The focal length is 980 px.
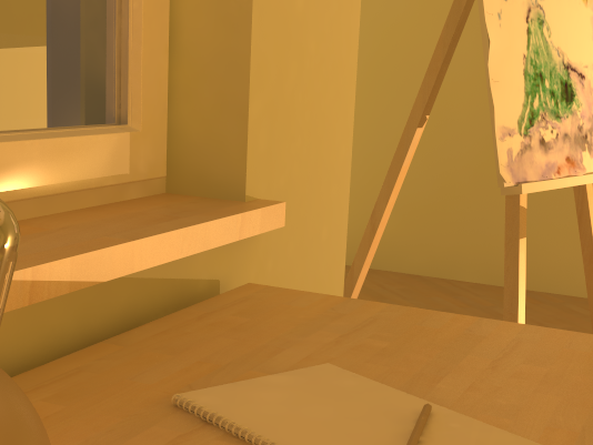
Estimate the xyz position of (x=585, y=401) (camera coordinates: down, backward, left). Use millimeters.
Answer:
(193, -1049, -312)

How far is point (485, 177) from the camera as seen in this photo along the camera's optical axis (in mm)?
4909

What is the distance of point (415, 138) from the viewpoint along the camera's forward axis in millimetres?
3574

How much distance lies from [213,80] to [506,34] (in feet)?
5.20

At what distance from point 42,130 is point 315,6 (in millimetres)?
612

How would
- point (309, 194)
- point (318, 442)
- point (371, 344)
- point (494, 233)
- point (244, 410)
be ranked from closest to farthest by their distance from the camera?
point (318, 442) → point (244, 410) → point (371, 344) → point (309, 194) → point (494, 233)

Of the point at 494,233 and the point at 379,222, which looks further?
the point at 494,233

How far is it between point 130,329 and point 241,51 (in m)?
0.49

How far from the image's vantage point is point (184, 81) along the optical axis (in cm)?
159

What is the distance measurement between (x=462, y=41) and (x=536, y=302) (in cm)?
133

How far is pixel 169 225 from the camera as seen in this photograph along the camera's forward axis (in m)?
1.32

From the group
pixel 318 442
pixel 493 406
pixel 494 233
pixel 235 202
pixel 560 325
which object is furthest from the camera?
pixel 494 233

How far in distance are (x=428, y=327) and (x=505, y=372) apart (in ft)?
0.64

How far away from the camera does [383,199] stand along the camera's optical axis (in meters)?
3.67

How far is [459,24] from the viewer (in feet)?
11.2

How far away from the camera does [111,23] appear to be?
1.46 meters

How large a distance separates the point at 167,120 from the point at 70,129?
23 centimetres

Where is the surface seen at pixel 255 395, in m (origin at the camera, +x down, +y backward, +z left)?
(0.18, -0.99, 0.04)

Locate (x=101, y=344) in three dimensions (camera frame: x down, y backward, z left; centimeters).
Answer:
(15, -117, 23)

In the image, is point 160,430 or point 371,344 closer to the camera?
point 160,430

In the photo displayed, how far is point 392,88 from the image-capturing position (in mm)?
5052

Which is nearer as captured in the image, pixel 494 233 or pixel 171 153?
pixel 171 153

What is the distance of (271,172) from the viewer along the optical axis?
165cm
